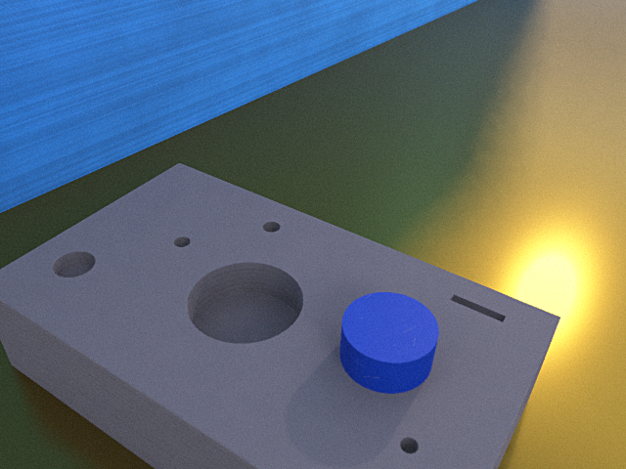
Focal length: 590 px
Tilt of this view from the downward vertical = 52 degrees
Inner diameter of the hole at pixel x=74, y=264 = 2 cm
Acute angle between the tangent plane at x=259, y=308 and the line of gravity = 90 degrees
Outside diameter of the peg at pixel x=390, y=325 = 3 cm
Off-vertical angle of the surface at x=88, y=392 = 0 degrees
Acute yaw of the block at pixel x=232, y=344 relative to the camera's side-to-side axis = 33 degrees
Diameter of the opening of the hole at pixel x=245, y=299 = 5 cm
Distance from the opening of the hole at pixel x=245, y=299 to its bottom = 2 cm
